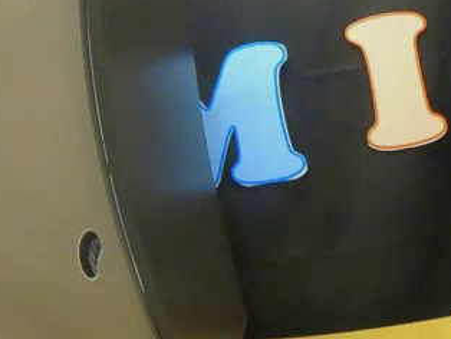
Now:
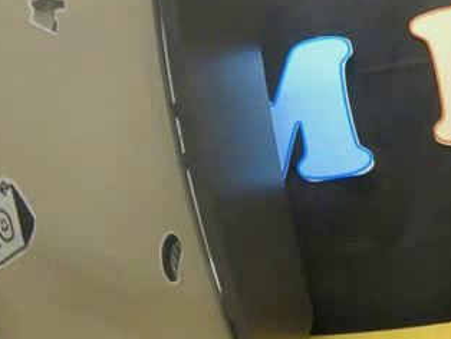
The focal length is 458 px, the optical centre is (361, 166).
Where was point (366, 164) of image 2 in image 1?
[300, 169]
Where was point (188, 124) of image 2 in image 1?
[110, 125]
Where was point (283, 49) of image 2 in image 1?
[218, 54]
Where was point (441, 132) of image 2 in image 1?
[374, 138]
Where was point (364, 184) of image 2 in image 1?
[296, 189]
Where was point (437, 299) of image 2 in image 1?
[372, 303]
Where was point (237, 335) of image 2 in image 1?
[162, 334]
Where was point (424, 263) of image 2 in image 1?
[359, 268]
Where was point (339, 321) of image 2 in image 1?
[274, 325]
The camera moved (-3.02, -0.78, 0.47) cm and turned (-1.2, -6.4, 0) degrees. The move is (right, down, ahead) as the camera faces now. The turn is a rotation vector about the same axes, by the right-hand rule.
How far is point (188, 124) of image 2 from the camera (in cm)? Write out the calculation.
In image 1: (110, 125)
Lens distortion: too large to triangulate
Depth ≈ 37.0 cm
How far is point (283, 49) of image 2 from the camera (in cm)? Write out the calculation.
In image 1: (218, 54)
Lens distortion: too large to triangulate
Depth ≈ 83.8 cm
